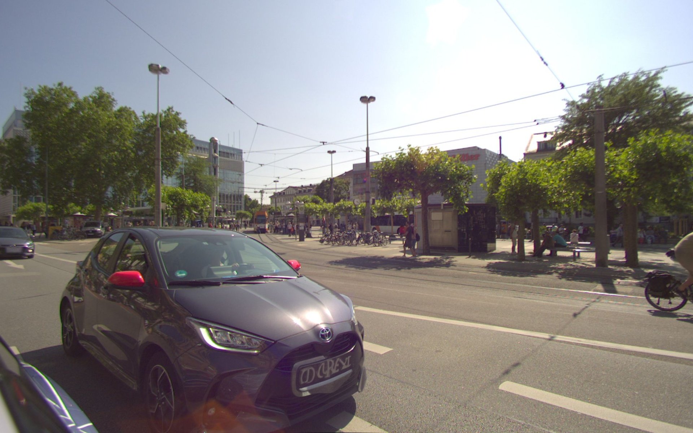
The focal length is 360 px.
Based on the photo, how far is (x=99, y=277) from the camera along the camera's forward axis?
11.8 metres

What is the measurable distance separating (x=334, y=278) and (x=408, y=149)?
951 cm

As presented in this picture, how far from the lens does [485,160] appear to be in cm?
6699

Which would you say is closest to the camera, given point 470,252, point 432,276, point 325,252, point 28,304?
point 28,304

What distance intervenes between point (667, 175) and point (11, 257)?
27.1 m

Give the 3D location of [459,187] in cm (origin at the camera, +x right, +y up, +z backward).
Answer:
(638, 147, -1945)

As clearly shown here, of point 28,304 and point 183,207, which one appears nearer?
point 28,304

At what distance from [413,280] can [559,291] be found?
13.9 feet

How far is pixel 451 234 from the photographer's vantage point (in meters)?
20.5

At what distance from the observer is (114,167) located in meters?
40.0

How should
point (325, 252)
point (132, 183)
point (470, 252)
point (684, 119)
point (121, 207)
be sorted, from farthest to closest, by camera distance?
point (132, 183)
point (121, 207)
point (684, 119)
point (325, 252)
point (470, 252)

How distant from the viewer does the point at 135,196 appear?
51.6 meters

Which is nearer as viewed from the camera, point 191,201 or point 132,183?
point 191,201

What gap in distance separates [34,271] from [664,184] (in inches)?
918

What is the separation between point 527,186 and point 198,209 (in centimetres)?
2874

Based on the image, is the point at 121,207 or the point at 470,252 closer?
the point at 470,252

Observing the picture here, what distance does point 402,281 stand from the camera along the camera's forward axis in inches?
478

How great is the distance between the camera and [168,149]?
4586cm

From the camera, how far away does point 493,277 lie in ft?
42.3

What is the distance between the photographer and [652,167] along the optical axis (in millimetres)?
12739

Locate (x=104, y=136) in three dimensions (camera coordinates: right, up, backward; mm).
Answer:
(-26039, 8471, -39603)

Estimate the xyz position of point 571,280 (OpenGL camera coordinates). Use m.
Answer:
(7.56, -2.10, -11.84)

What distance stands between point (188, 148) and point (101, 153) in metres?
10.5
